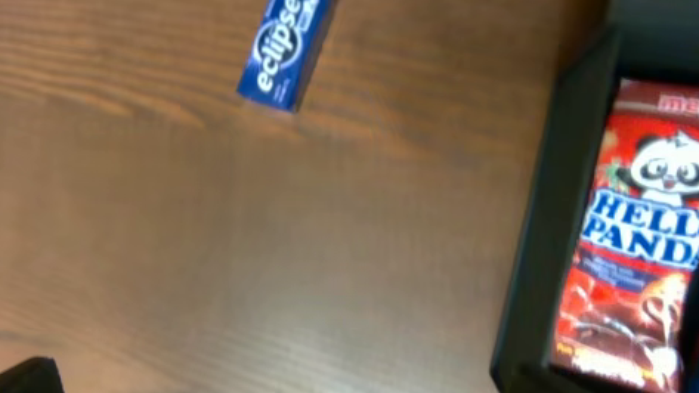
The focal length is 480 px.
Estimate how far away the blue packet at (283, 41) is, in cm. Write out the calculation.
Physical span ≈ 3.9 cm
Edges: (258, 33), (316, 53)
Apparent span = sqrt((316 - 258)^2 + (53 - 33)^2) = 61 px
Distance = focal length * physical span / apparent span = 480 * 3.9 / 61 = 30.7 cm
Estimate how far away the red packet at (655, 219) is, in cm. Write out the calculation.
Physical span ≈ 13.6 cm
Edges: (612, 380), (690, 89)
Apparent span = sqrt((690 - 612)^2 + (380 - 89)^2) = 301 px
Distance = focal length * physical span / apparent span = 480 * 13.6 / 301 = 21.7 cm
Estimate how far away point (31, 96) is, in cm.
37.4
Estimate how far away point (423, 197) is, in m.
0.29
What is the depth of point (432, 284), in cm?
29.2
